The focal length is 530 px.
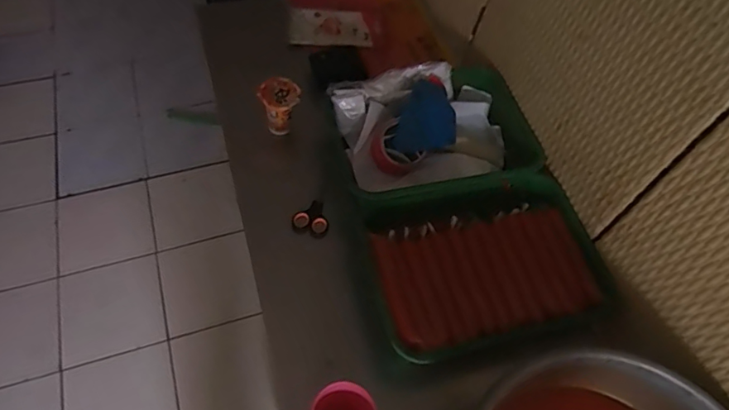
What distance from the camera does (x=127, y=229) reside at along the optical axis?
187.0cm

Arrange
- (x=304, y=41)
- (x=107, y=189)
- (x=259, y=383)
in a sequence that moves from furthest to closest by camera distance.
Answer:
(x=107, y=189) > (x=259, y=383) > (x=304, y=41)

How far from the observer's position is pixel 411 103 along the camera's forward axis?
2.990 ft

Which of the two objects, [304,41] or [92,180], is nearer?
[304,41]

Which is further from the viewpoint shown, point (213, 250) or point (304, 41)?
point (213, 250)

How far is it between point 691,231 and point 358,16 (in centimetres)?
80.6

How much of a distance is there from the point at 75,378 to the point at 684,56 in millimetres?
1715

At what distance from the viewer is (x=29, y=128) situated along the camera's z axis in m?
2.165

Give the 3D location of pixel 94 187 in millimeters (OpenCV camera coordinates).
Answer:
(-1023, -68, 1972)

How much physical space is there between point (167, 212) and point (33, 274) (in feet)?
1.586

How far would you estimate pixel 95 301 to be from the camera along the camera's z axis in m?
1.728

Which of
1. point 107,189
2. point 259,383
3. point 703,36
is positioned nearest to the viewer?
point 703,36

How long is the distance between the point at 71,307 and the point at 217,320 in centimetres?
51.5

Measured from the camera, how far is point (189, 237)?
180.4 cm

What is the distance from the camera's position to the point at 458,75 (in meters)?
1.040

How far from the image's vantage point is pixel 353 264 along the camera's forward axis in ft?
3.199

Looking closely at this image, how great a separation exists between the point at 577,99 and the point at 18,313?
1805 millimetres

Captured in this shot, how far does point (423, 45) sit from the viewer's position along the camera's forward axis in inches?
45.04

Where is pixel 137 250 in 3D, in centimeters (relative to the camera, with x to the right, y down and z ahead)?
(-78.2, 15.8, 180.1)

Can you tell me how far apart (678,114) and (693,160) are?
59 mm

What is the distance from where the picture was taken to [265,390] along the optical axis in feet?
5.016

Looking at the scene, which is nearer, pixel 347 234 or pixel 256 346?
pixel 347 234

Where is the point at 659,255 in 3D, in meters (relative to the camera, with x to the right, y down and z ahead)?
(0.393, 0.067, 0.710)
